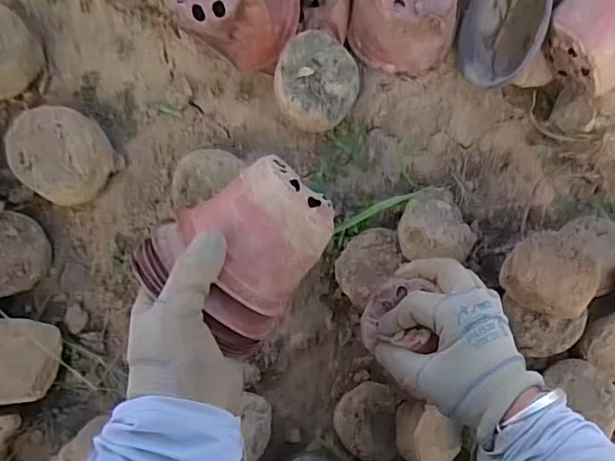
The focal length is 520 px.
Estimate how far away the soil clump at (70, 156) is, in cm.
43.9
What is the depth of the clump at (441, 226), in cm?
46.2
